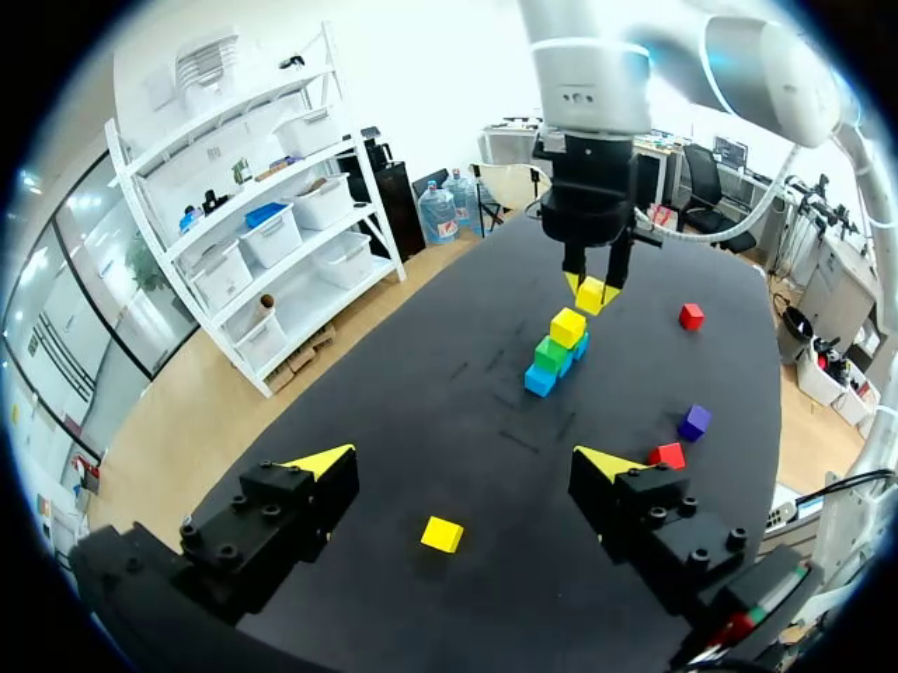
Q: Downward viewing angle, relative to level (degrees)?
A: 45 deg
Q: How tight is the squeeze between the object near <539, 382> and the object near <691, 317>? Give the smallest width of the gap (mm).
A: 258 millimetres
